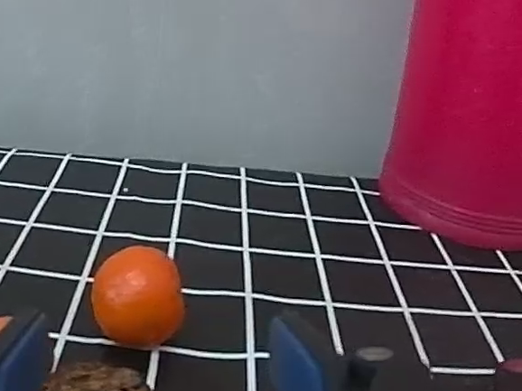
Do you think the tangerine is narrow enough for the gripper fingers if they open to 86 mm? yes
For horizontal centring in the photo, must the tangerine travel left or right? right
